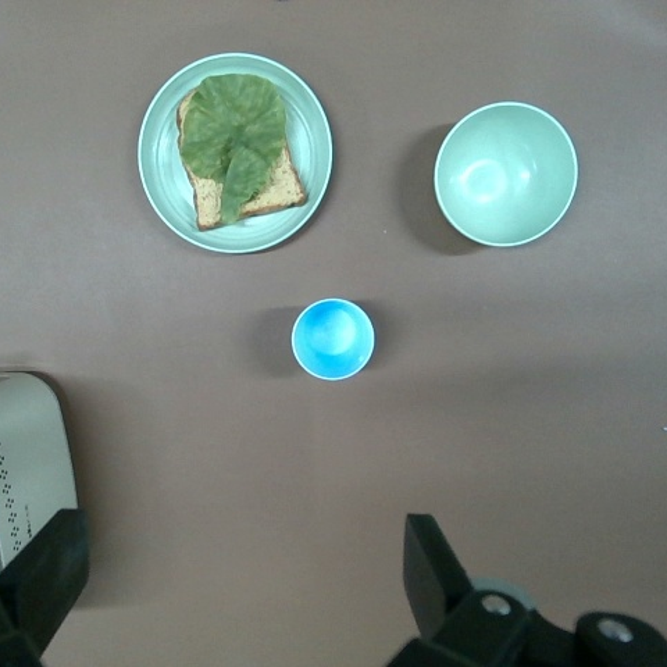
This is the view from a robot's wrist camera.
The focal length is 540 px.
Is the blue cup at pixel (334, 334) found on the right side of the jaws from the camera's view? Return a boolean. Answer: True
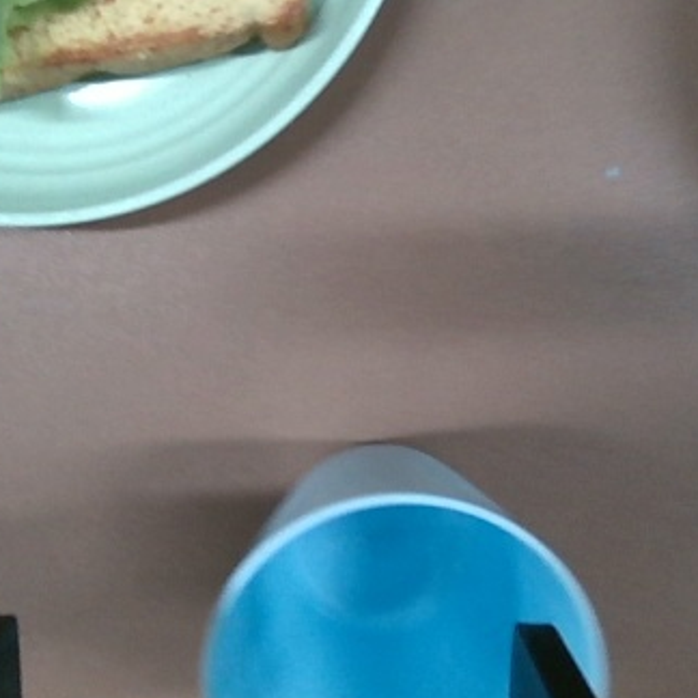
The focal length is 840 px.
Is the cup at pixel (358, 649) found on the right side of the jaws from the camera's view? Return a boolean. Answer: True
